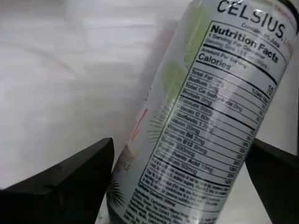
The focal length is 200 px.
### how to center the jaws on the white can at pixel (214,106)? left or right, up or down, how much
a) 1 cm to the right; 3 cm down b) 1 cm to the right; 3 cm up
b

